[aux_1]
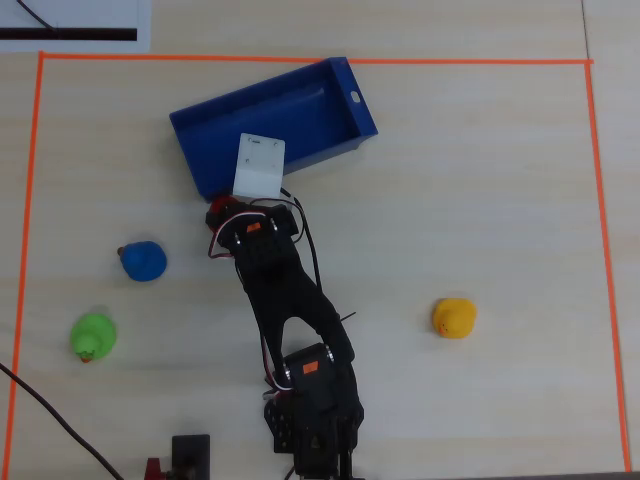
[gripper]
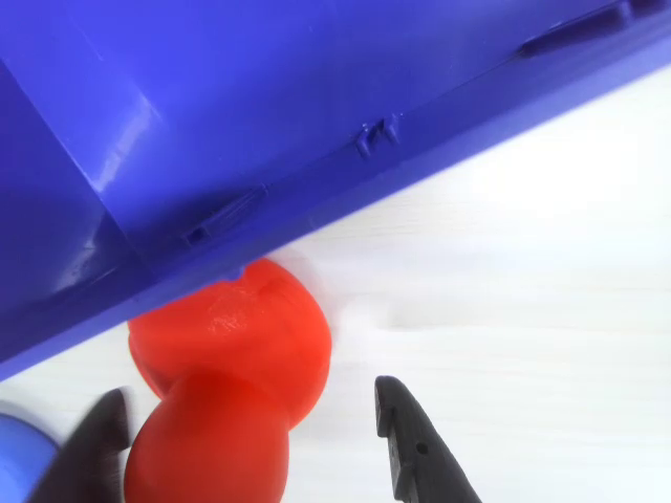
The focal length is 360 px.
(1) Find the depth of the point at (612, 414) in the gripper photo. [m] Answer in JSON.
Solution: {"estimate_m": 0.111}
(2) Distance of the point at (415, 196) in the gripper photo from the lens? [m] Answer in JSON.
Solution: {"estimate_m": 0.110}
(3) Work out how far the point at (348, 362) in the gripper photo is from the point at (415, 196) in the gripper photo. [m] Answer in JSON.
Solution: {"estimate_m": 0.058}
